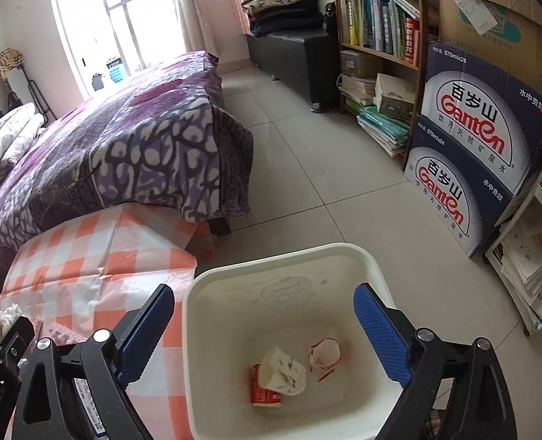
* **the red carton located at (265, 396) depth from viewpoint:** 32.9 cm
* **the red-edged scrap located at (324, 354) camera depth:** 34.5 cm
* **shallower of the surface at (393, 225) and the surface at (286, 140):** The surface at (393, 225)
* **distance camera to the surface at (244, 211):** 49.9 cm
